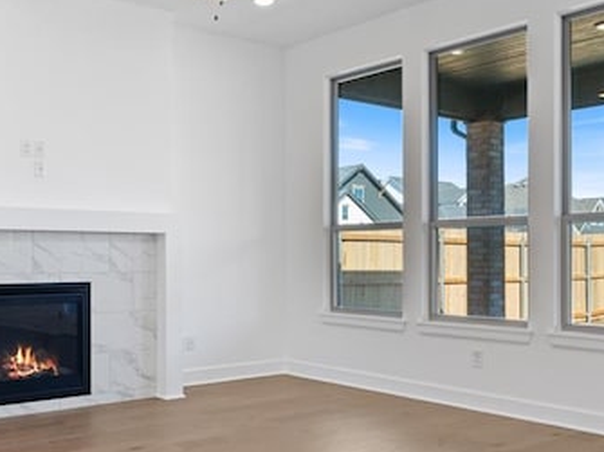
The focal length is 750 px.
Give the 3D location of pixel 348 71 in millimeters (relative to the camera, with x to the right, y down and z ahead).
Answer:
(381, -1298, 6455)

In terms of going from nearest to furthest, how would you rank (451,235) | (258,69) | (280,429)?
1. (280,429)
2. (451,235)
3. (258,69)

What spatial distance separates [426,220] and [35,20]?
3.18m

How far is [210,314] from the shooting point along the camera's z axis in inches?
249

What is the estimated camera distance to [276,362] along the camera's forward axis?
677cm

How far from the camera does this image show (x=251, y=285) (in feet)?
21.8

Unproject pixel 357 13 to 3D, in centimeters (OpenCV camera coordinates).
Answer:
(42, -166, 604)

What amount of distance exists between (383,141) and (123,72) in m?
2.18

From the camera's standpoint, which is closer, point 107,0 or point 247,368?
point 107,0

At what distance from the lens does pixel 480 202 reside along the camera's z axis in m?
5.59

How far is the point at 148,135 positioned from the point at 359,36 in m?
1.96

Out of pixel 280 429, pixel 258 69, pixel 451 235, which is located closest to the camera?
pixel 280 429

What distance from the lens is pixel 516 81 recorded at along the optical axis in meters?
5.43

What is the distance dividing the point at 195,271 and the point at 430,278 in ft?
6.22

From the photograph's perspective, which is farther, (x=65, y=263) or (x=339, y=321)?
(x=339, y=321)

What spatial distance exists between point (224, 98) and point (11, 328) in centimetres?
273

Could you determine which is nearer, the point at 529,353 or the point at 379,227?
the point at 529,353

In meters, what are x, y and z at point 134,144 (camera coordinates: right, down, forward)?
(-1.26, -0.61, 5.58)

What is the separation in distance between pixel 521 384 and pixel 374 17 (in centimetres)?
303

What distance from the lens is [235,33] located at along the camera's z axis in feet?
21.3

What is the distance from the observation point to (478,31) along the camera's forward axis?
18.0ft

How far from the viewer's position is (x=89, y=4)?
211 inches

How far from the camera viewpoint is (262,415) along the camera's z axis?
16.6 feet
